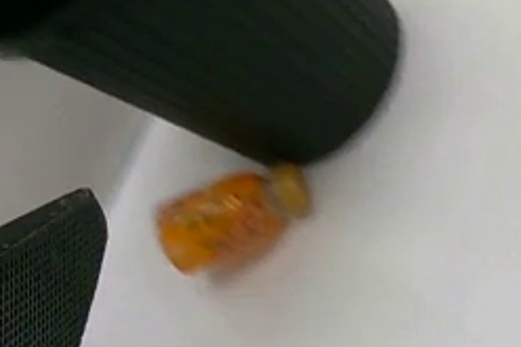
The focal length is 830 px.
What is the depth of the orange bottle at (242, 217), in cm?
65.0
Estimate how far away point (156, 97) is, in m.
0.564
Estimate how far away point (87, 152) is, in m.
0.895
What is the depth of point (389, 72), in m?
0.673
